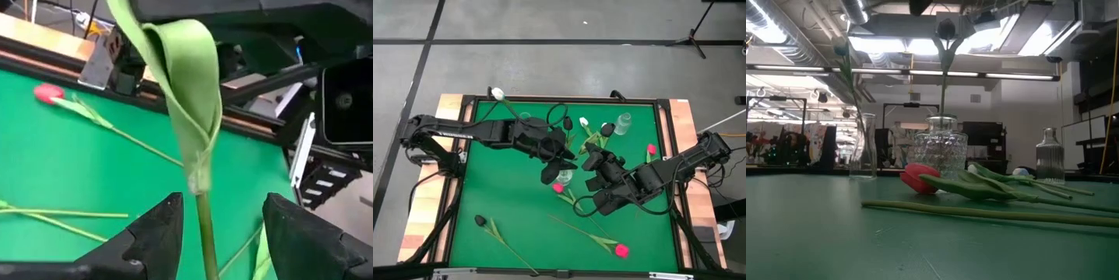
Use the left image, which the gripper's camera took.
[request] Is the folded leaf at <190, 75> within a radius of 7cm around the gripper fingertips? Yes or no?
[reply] Yes.
